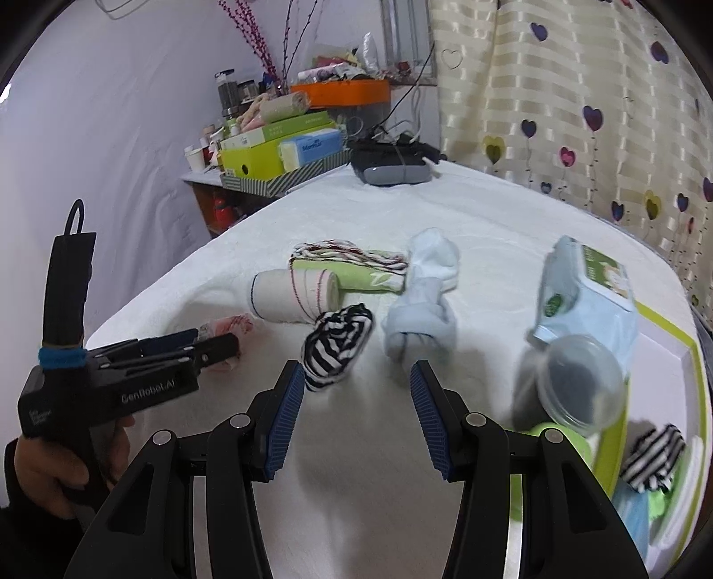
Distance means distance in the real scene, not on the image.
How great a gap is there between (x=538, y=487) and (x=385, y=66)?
3.143ft

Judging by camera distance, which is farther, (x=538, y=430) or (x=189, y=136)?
(x=189, y=136)

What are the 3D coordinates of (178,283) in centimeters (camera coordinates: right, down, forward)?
(-23.3, -2.0, 31.0)

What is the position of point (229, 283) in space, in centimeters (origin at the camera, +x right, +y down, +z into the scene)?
(-14.6, -1.8, 29.7)

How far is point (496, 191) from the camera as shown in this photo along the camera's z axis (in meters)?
0.42

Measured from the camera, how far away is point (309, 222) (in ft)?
1.24

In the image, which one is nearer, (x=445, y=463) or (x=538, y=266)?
(x=445, y=463)

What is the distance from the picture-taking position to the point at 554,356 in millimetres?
132

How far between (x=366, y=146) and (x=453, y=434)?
1.539 feet

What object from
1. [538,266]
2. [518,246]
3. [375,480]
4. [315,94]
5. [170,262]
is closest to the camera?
[375,480]

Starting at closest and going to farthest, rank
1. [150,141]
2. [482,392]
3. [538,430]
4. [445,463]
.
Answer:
[445,463], [538,430], [482,392], [150,141]

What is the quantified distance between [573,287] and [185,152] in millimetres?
1185

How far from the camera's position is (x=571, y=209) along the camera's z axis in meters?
0.38

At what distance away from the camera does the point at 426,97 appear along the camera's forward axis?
634 mm

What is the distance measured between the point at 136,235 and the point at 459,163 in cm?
113.5

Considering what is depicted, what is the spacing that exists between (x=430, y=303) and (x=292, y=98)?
2.163 feet

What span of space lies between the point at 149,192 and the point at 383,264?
104.7cm

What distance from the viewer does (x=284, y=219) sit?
39.6cm

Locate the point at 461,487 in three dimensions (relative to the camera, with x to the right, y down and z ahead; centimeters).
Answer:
(6.7, 12.0, 13.3)

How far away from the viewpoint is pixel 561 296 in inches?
7.27

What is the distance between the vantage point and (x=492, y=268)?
278 mm

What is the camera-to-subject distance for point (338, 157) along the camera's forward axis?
57.9 centimetres

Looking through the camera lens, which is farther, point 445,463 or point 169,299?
point 169,299
